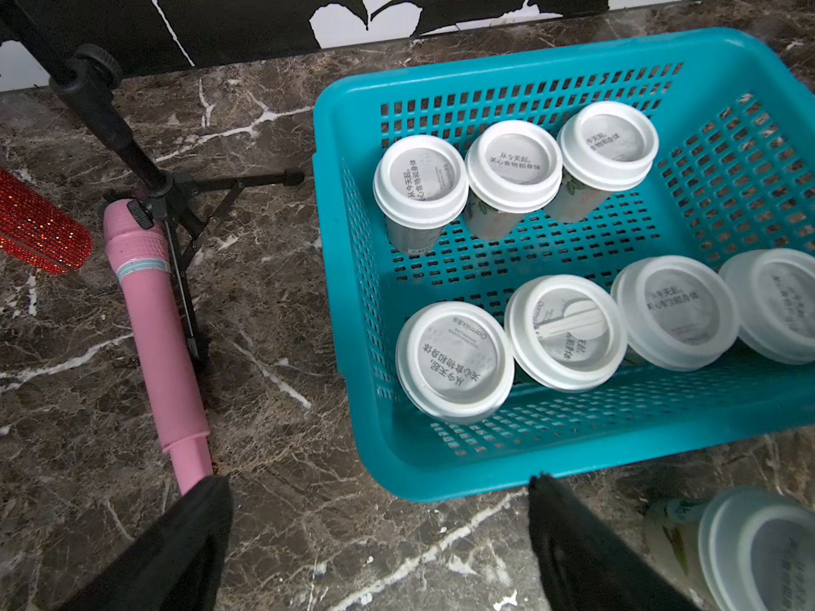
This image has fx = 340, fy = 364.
Operator: Does reaching the black tripod stand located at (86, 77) mean moving the hand left or right?
Robot: left
Operator: how far to the yogurt cup located at (419, 177) from the fingertips
(Unit: cm) No need to be exact.
Robot: 21 centimeters
Operator: To get my fingers lined up with the basket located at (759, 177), which way and how far do I move sideways in cm? No need to be exact.
Robot: 29 centimeters to the right
Operator: If the gripper moves 6 centimeters in the direction it points, is it still short of the black tripod stand, or not? (Y/N)
Robot: Y
Operator: Camera frame question: should the TCP go up or down to point at the black tripod stand?
Robot: up
